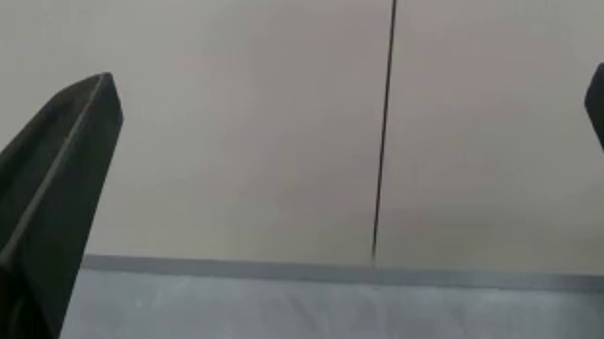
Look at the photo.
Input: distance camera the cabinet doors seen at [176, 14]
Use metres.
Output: About 0.520 metres
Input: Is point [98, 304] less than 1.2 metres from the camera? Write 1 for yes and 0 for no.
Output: 1
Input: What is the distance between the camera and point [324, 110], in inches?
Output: About 23.4 inches
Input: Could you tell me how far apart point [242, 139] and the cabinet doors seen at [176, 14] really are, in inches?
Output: About 6.0 inches
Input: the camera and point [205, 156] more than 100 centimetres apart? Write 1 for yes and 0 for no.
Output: 0
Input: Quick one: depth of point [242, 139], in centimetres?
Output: About 62.8 centimetres
